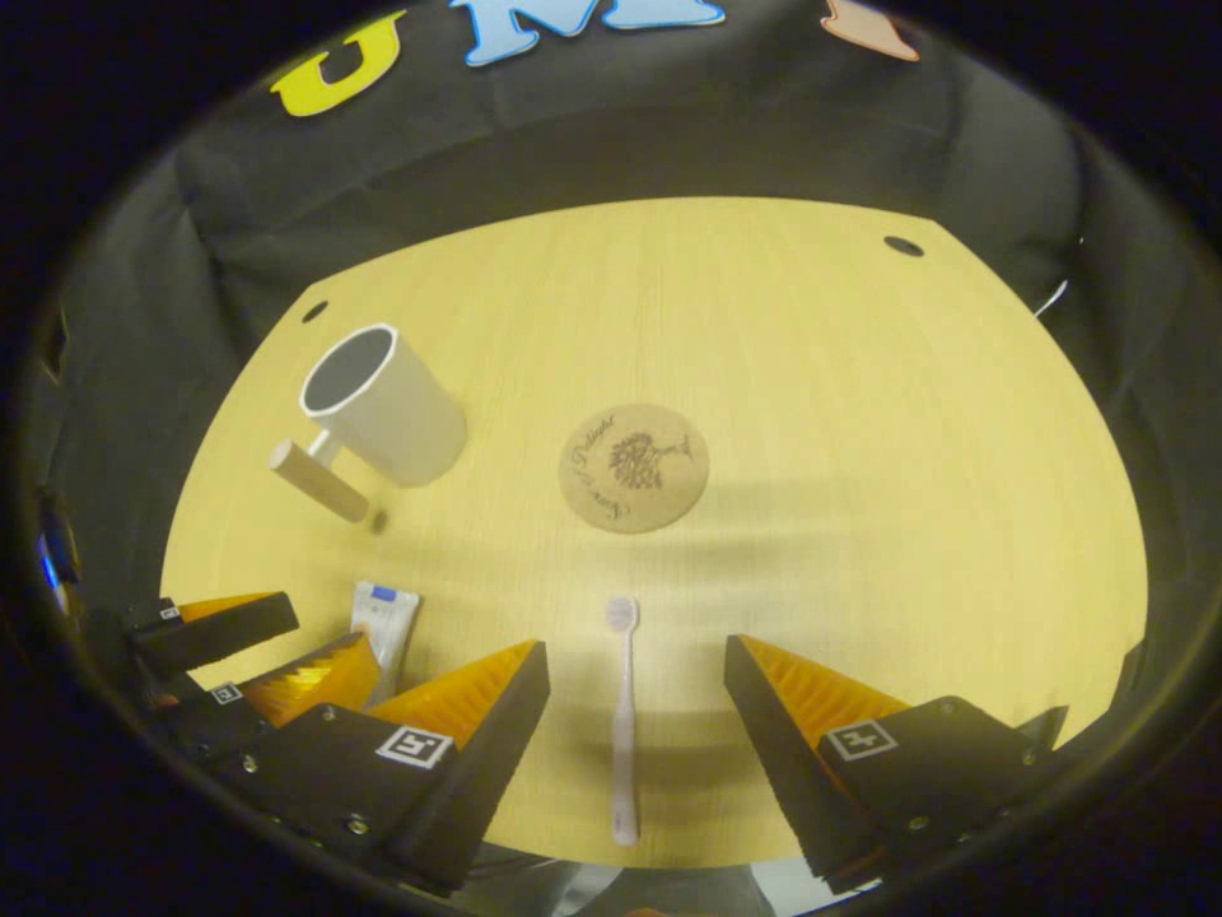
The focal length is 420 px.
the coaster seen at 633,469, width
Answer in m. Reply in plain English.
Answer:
The coaster seen at 633,469 is approximately 0.092 m in width.
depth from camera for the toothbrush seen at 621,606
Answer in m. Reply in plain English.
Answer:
The camera is separated from the toothbrush seen at 621,606 by 0.221 m.
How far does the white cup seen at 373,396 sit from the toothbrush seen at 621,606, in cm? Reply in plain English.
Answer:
The distance of the toothbrush seen at 621,606 from the white cup seen at 373,396 is about 18.8 cm.
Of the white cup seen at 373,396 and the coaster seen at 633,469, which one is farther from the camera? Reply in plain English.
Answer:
Between the coaster seen at 633,469 and the white cup seen at 373,396, the greater distance from the camera belongs to the coaster.
